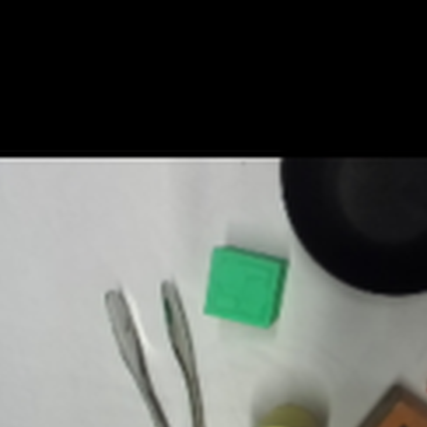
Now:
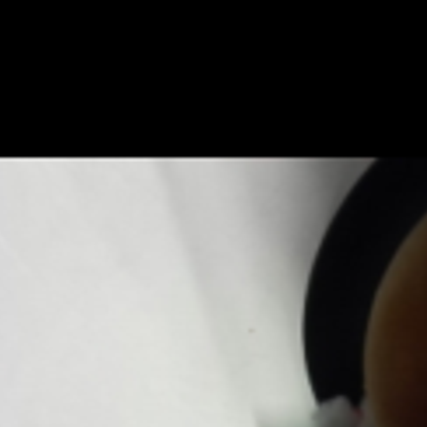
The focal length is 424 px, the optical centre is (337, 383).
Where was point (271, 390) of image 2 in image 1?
[244, 209]
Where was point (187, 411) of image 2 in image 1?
[182, 210]
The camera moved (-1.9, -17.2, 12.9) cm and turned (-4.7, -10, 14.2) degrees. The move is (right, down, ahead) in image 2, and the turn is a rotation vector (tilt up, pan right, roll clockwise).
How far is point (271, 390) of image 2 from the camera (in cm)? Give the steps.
Match in image 1: (244, 209)
Lens distortion: small
Corrected for the turn = (244, 209) rotated by (4.7, 10, -14.2) degrees = (273, 193)
Parallax in y = 193 - 390 = -197 px
Pixels from centre = 193 - 383 = -190 px
Depth = (focal length · move down - pixels from centre · move ahead) / parallax = (424 · (-17.2) - (-190) · 12.9) / (-197) = (-7292.8 - (-2451)) / (-197) = -4841.8 / (-197) = 24.6 cm
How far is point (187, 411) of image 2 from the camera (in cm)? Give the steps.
Match in image 1: (182, 210)
Lens distortion: small
Corrected for the turn = (182, 210) rotated by (4.7, 10, -14.2) degrees = (217, 213)
Parallax in y = 213 - 411 = -198 px
Pixels from centre = 213 - 383 = -170 px
Depth = (focal length · move down - pixels from centre · move ahead) / parallax = (424 · (-17.2) - (-170) · 12.9) / (-198) = (-7292.8 - (-2193)) / (-198) = -5099.8 / (-198) = 25.8 cm
